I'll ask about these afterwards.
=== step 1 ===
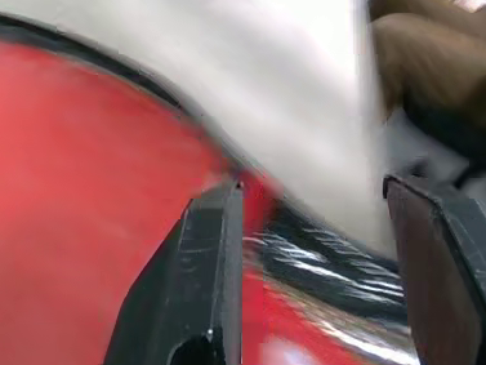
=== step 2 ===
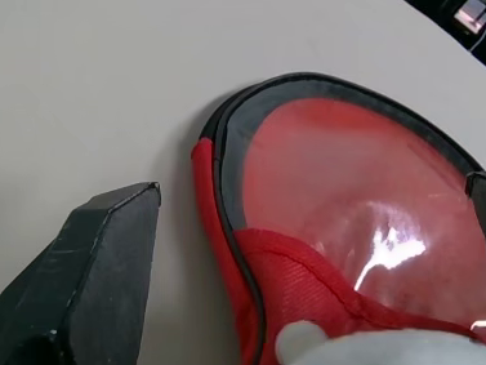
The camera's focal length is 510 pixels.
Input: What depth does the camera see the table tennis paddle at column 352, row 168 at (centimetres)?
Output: Close to 25.2 centimeters.
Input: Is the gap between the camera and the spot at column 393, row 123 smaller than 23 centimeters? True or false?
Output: False
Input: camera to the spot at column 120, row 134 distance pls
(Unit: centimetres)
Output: Its depth is about 21.2 centimeters.
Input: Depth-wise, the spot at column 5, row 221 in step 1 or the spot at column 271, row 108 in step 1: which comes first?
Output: The spot at column 5, row 221 in step 1 is the nearer one.
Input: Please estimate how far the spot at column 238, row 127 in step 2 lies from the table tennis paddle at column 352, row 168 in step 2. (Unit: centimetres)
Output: The distance is about 6.4 centimeters.
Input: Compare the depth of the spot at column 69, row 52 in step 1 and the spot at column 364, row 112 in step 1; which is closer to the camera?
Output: Pretty sure it's the spot at column 69, row 52 in step 1.
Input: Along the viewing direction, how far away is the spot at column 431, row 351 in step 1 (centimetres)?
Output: 7.6 centimeters.
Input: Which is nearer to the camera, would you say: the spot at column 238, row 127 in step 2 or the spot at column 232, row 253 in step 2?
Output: Pretty sure it's the spot at column 232, row 253 in step 2.
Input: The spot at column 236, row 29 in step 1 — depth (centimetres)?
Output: Depth: 35.9 centimeters.
